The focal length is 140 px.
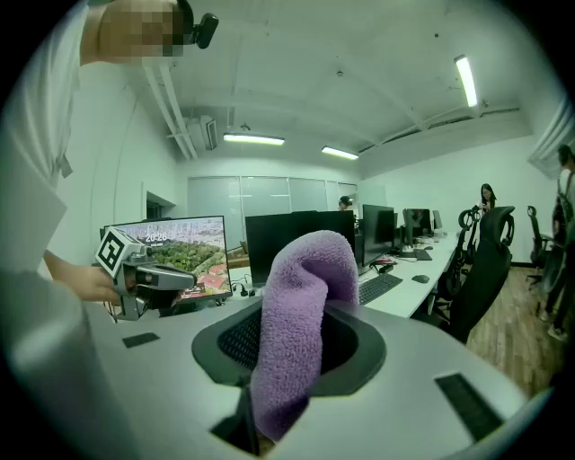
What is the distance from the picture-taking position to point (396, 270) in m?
0.791

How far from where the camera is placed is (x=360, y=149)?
162.37 inches

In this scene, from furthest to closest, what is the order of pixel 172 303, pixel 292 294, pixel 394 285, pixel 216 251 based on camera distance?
pixel 394 285 → pixel 216 251 → pixel 172 303 → pixel 292 294

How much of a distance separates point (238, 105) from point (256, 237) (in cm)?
297.0

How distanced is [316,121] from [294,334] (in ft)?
13.105

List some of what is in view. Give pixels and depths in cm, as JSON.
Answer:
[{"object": "purple cloth", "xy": [301, 305], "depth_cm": 6.8}]

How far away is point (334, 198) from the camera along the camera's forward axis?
13.098ft

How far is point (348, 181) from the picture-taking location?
4.231 metres

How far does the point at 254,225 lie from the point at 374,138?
4.765 metres

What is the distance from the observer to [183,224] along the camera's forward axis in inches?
17.47

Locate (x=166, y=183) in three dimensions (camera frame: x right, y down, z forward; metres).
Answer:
(-2.279, -0.834, 1.970)

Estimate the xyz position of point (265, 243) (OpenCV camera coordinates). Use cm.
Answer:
(-10.2, 7.0, 59.6)

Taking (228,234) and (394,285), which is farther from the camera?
(228,234)

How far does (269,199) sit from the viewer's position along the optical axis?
324.0cm

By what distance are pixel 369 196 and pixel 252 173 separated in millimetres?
3743

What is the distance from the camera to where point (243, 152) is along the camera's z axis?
2.953m

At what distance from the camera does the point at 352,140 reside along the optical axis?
3628 millimetres

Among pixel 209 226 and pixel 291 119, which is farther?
pixel 291 119
